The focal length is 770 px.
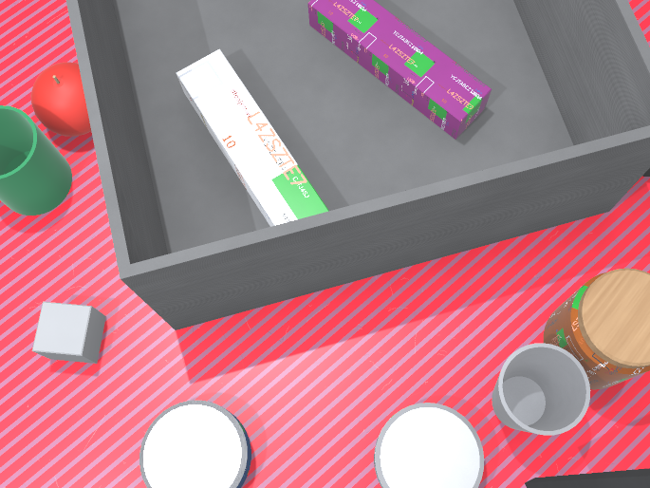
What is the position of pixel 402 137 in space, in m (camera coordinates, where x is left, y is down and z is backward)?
(-0.073, -0.100, -0.719)

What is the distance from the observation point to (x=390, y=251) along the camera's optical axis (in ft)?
2.041

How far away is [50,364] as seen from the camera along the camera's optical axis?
0.667m

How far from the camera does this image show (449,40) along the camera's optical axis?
29.50 inches

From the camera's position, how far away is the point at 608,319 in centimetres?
55.1

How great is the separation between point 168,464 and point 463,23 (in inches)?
19.25

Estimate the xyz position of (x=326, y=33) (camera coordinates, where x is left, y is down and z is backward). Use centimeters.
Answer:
(-0.2, -20.3, -74.4)

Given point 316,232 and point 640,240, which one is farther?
point 640,240

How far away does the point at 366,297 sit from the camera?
0.677 meters

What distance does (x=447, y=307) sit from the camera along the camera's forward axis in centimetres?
67.2

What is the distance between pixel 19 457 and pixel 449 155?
45.4cm

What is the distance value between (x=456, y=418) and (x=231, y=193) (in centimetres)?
28.1

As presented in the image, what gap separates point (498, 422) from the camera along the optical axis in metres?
0.641

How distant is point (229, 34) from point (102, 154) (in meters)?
0.269

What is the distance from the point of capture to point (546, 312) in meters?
0.668

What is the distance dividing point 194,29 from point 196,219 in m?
0.199

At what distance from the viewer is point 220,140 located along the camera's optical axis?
0.680 metres

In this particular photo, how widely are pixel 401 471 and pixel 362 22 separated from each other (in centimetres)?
39.9

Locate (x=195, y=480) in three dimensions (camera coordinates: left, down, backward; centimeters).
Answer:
(10.0, 18.3, -60.1)
